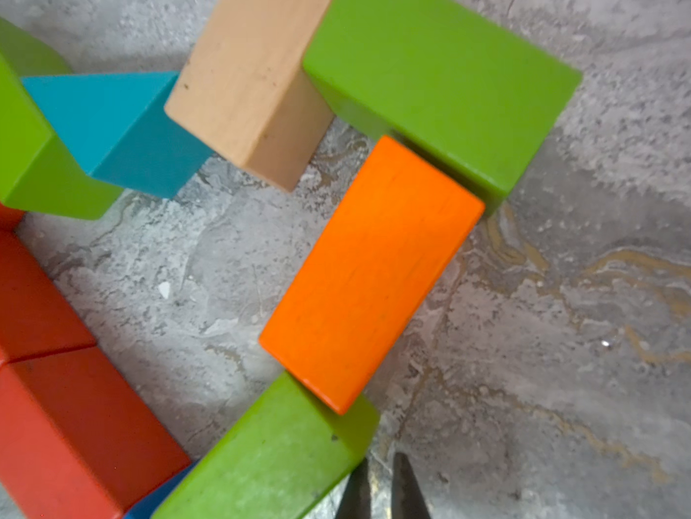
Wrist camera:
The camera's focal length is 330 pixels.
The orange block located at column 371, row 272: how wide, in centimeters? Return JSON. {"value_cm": 3.0}
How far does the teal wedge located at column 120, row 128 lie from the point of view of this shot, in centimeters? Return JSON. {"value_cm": 9.5}
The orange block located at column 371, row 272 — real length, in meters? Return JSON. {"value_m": 0.060}
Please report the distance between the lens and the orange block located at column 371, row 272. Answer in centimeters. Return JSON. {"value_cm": 8.2}
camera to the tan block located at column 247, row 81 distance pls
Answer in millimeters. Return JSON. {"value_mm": 87}
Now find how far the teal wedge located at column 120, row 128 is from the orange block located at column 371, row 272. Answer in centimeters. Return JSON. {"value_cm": 8.3}
